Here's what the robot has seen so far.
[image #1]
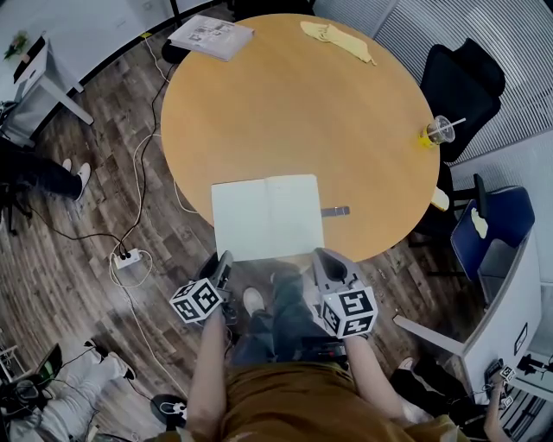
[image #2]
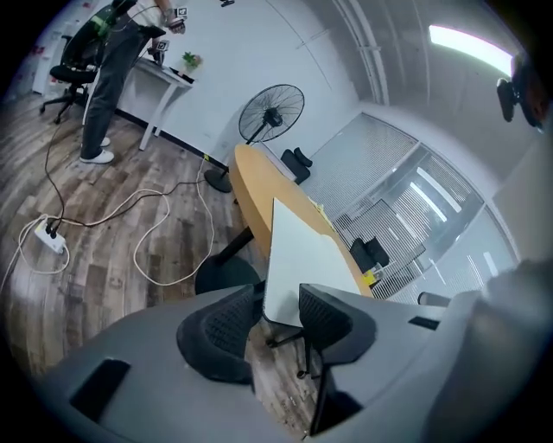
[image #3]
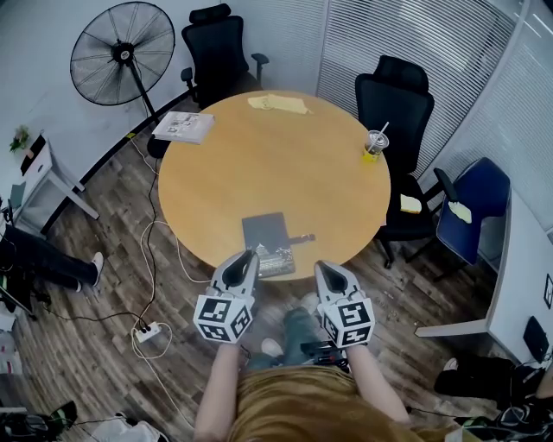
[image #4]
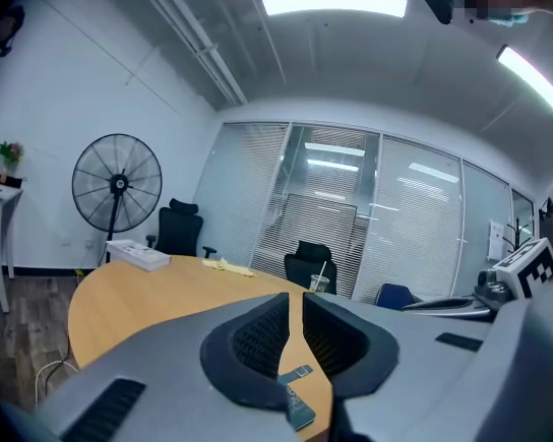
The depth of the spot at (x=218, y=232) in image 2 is 1040 millimeters.
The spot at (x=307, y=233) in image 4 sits 1489 millimeters from the camera.
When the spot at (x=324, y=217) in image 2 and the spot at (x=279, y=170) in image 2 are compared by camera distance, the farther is the spot at (x=324, y=217) in image 2.
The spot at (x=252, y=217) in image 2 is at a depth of 167 millimeters.
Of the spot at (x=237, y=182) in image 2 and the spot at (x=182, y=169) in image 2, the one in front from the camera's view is the spot at (x=237, y=182) in image 2.
